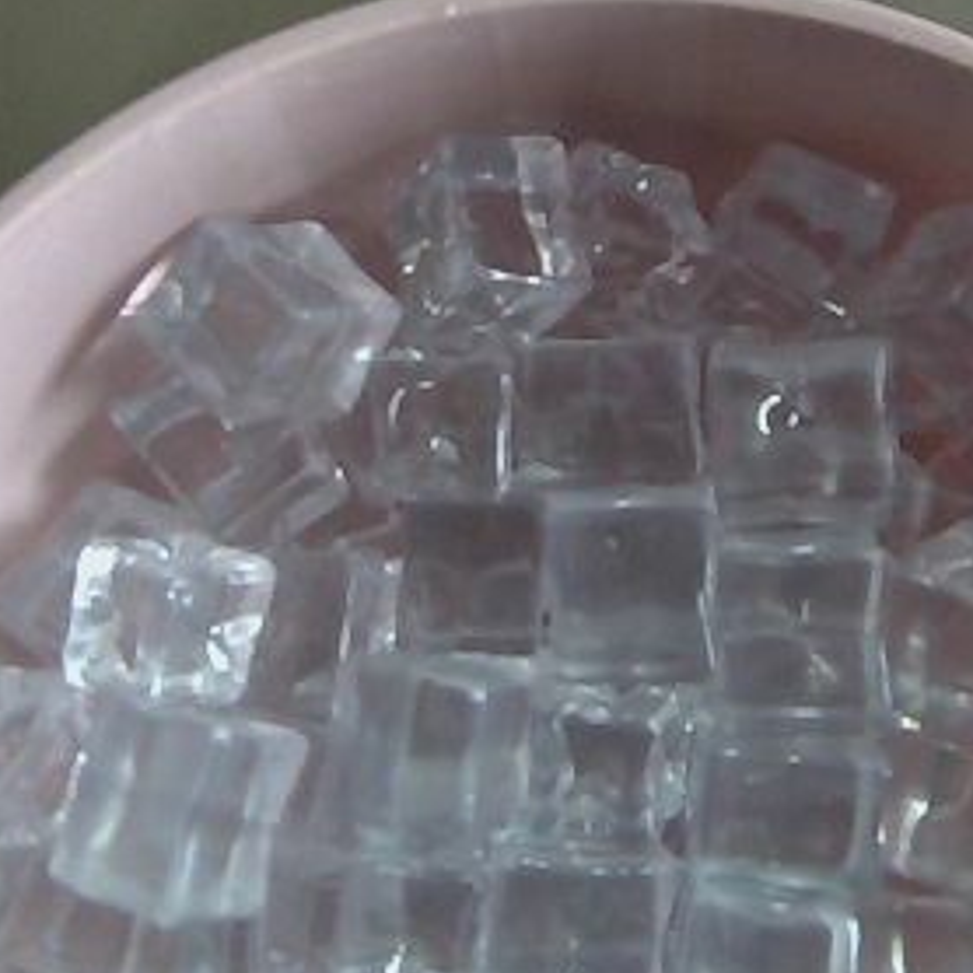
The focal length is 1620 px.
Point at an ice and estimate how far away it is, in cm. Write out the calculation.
Location: (257, 313)
Endpoints: (186, 237), (352, 402)
Size in the image = √((352 − 186)² + (402 − 237)²) = 234 px
Actual size ≈ 3.0 cm
Depth = focal length × actual size ÷ size in the image = 1620 × 3.0 ÷ 234 = 20.8 cm
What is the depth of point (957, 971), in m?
0.217
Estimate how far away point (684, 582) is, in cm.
21.3
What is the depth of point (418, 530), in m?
0.215
